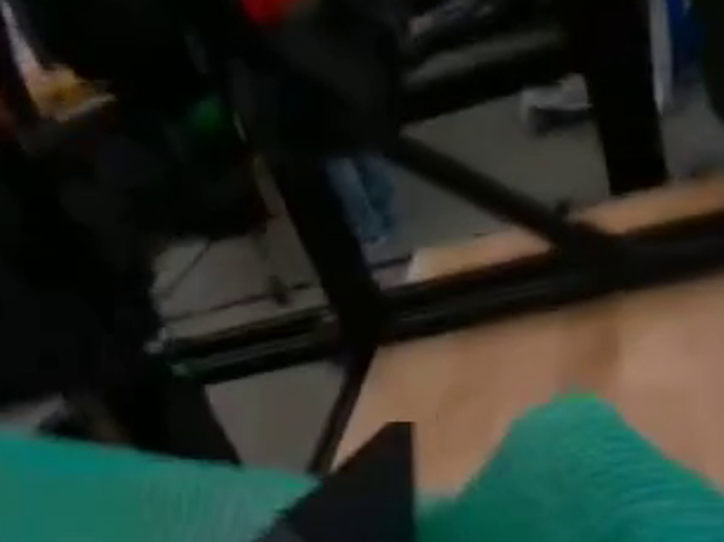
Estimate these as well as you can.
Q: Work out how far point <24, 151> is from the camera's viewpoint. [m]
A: Roughly 0.206 m from the viewpoint.
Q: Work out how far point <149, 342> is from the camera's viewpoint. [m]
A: Roughly 0.228 m from the viewpoint.
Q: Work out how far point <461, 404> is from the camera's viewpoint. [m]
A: Roughly 0.543 m from the viewpoint.
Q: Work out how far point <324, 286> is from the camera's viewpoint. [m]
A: Roughly 0.654 m from the viewpoint.
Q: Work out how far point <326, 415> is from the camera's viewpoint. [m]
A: Roughly 0.599 m from the viewpoint.
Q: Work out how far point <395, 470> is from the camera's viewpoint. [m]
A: Roughly 0.085 m from the viewpoint.
